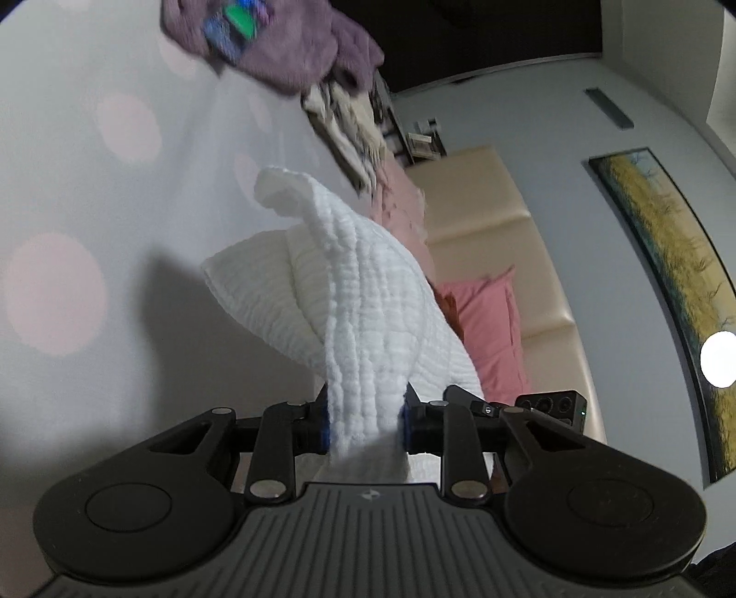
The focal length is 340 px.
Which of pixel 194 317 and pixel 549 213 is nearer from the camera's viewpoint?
pixel 194 317

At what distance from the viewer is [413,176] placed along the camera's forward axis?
1.470 metres

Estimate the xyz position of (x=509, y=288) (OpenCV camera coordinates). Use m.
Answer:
(0.447, -0.052, 1.033)

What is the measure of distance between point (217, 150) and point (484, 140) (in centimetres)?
158.1

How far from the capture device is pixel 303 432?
0.305 ft

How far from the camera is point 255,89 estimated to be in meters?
0.417

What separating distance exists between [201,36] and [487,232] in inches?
45.31

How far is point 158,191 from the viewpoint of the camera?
21.3cm

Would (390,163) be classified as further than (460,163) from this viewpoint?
No

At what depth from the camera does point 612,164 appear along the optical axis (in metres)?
1.192

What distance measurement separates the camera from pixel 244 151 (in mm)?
356

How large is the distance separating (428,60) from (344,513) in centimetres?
228.4

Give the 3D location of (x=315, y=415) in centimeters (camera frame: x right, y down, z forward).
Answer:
(-1.7, 3.4, 10.0)

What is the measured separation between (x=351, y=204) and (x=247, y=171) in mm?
429

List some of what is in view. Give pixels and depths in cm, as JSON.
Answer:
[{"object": "pink pillow", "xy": [488, 331], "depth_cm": 96.7}, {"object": "white ribbed cloth", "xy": [364, 295], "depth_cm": 11.9}, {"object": "cream headboard", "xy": [497, 216], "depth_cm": 123.6}]

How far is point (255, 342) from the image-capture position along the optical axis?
0.958ft

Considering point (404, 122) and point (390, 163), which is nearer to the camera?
point (390, 163)

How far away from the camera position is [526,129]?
4.806 ft
